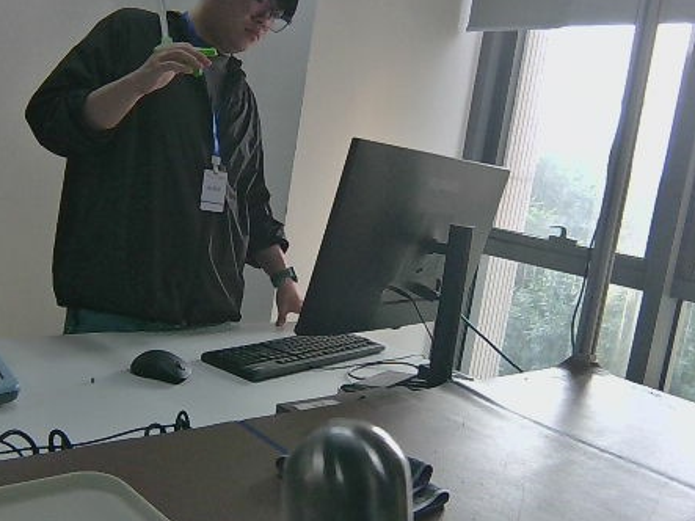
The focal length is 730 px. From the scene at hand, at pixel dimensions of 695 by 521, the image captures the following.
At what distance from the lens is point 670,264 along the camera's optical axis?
2614mm

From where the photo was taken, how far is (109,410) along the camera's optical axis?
41.73 inches

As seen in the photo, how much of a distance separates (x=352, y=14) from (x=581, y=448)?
1.913 m

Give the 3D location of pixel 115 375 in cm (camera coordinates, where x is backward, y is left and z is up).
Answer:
(-121.8, 39.4, -19.6)

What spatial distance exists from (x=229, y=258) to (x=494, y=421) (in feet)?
2.707

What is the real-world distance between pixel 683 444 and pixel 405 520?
1.013 m

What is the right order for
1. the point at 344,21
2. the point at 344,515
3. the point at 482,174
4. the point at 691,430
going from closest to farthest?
the point at 344,515 < the point at 691,430 < the point at 482,174 < the point at 344,21

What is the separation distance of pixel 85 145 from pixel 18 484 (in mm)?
946

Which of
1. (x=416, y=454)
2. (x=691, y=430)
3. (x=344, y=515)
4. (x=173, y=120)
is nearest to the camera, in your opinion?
(x=344, y=515)

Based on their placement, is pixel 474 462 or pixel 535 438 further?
pixel 535 438

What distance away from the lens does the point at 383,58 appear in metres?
2.658

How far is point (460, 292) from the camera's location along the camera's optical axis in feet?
4.149

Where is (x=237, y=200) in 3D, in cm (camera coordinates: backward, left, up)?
(-166.2, 25.2, 13.9)

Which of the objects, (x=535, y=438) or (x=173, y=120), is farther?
(x=173, y=120)

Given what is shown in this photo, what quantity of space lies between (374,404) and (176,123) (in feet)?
2.650

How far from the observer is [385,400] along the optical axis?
100.3cm

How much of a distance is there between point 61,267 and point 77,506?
0.986m

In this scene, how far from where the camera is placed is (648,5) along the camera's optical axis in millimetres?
1297

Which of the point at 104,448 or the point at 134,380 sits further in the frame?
the point at 134,380

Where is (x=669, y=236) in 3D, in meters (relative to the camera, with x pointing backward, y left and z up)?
(-2.612, -1.110, 0.085)

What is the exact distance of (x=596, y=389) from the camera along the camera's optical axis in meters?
1.240

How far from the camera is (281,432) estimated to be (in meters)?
0.827

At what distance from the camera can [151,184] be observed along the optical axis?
1.485m
